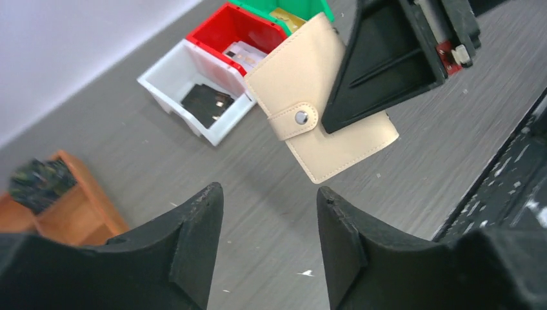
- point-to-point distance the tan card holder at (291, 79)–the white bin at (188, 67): 412 millimetres
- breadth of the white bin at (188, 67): 121 millimetres
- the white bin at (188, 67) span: 189 millimetres
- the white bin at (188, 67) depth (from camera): 554 millimetres
